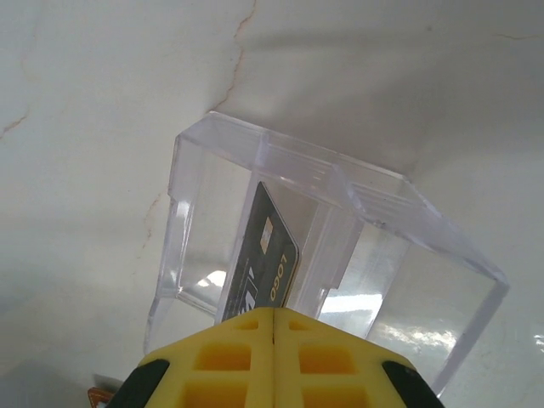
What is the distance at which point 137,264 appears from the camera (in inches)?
7.81

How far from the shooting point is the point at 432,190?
129 mm

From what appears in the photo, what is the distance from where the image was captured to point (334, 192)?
13.2cm

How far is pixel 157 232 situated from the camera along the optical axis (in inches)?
7.32

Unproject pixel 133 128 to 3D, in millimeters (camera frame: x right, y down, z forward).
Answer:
(-71, -39, 174)

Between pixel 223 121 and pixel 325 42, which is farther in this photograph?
pixel 223 121

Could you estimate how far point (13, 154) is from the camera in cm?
21.3

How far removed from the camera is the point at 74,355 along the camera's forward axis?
24.8 centimetres

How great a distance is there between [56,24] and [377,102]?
170mm

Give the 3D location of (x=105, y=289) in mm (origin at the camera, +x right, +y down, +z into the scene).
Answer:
(-107, 55, 215)

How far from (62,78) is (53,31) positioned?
2.3cm

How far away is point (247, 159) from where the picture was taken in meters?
0.140

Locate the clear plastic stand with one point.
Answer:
(408, 255)

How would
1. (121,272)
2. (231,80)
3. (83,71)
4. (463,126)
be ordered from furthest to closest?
1. (121,272)
2. (83,71)
3. (231,80)
4. (463,126)

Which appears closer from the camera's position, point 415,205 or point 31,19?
point 415,205

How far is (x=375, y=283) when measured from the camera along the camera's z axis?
14.2 centimetres

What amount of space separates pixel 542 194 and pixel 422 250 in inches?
1.74

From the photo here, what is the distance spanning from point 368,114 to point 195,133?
79mm

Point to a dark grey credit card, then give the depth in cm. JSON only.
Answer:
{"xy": [268, 255], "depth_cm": 12.5}
